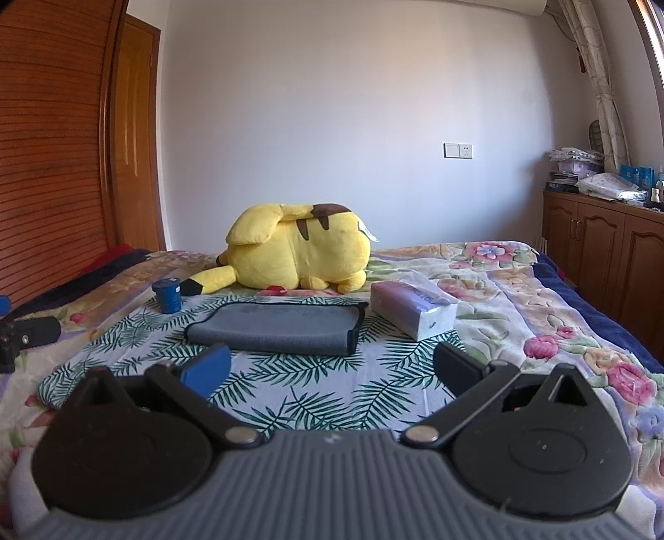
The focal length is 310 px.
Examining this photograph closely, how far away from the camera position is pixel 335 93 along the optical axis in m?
1.54

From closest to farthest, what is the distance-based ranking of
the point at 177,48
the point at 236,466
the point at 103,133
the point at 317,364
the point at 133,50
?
the point at 236,466 < the point at 317,364 < the point at 103,133 < the point at 133,50 < the point at 177,48

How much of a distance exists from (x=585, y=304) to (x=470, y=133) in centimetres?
128.3

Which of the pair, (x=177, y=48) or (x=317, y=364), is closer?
(x=317, y=364)

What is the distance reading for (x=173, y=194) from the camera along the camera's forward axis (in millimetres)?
1846

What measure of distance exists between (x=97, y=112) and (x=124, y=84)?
3.020ft

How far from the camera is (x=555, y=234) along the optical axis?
1415 mm

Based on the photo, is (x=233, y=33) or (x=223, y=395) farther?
(x=233, y=33)

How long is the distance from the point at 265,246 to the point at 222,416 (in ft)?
2.33

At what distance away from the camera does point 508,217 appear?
1.60 m

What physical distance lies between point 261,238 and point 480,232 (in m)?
1.40

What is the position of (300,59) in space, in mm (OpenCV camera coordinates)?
(-200, -1262, 1489)

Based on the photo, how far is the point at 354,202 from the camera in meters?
1.72

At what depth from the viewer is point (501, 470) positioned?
41 mm

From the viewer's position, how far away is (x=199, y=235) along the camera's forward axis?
191.9 cm

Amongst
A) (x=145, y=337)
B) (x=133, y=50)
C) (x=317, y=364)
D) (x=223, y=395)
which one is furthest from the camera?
(x=133, y=50)

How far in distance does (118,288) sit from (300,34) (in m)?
1.70

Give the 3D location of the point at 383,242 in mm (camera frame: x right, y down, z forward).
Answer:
(287, -178, 1769)

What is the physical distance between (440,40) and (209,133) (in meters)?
1.53

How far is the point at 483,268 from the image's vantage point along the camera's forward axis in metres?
0.84

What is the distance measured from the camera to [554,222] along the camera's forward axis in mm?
1416

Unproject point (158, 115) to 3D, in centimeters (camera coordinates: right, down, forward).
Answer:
(-120.9, -108.9, 166.3)
